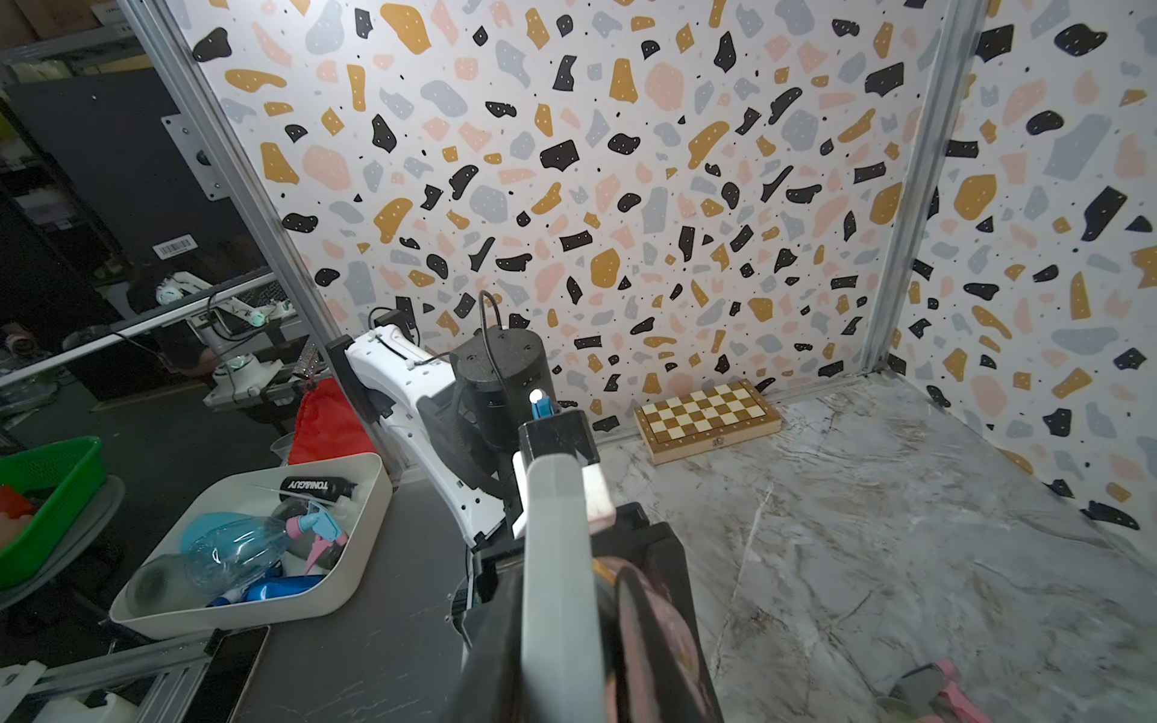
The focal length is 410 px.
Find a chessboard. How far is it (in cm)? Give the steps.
Position in the image: (693, 423)
Edges: (643, 436), (768, 403)
Apparent span = √((768 - 643)² + (436 - 403)²) = 129 px
Physical span ≈ 24.3 cm
Depth = focal length × physical span / apparent span = 410 × 24.3 / 129 = 77.2 cm
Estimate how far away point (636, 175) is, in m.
0.643
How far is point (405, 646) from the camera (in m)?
0.557
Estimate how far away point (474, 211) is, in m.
0.637
